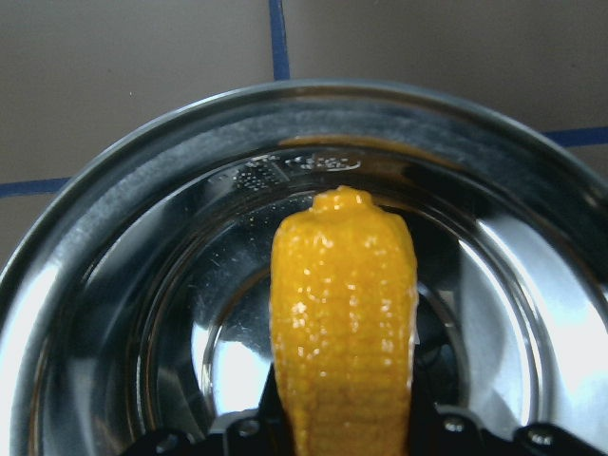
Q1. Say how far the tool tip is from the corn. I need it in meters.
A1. ~0.057 metres

